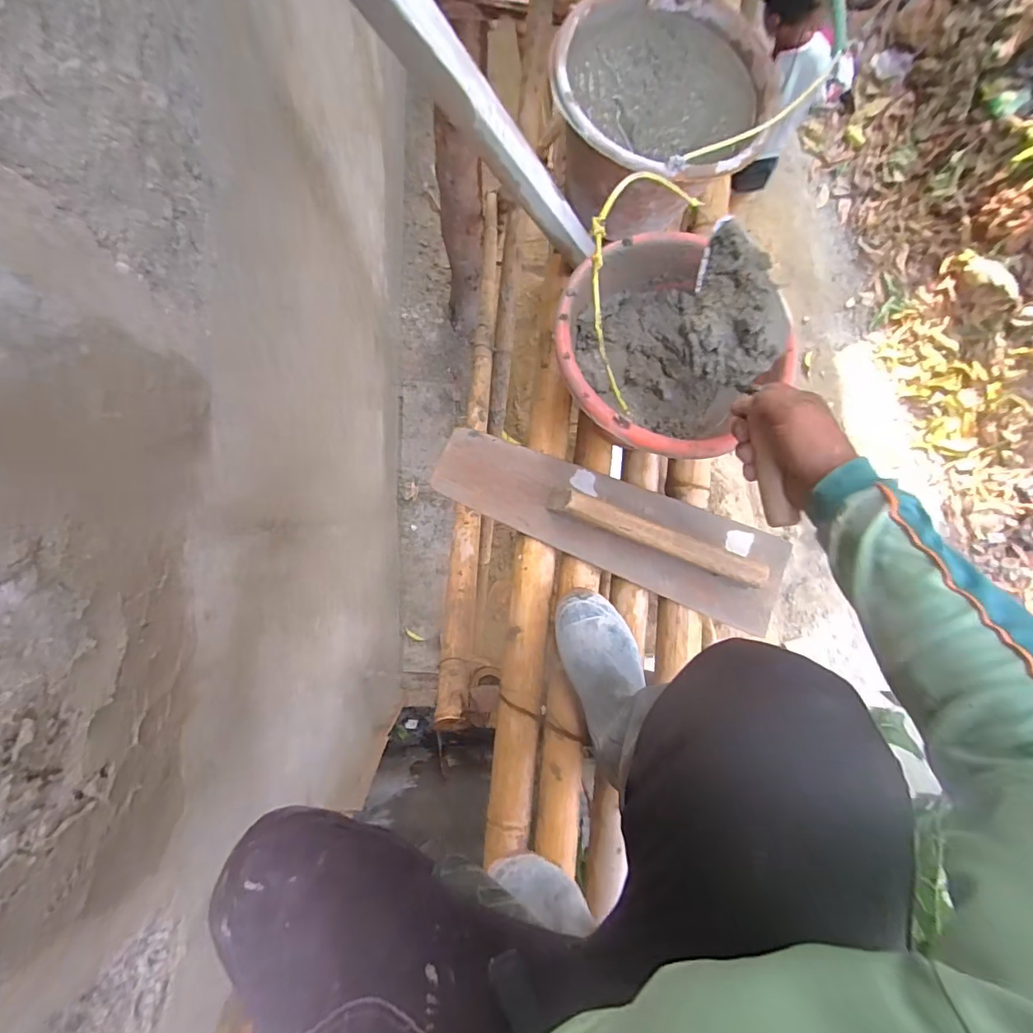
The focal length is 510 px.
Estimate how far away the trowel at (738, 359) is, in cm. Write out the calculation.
Edges: (757, 245), (767, 523)
Real size ≈ 26.7 cm
Apparent size = √((767 − 757)² + (523 − 245)²) = 278 px
Distance = focal length × real size ÷ apparent size = 510 × 26.7 ÷ 278 = 49.0 cm
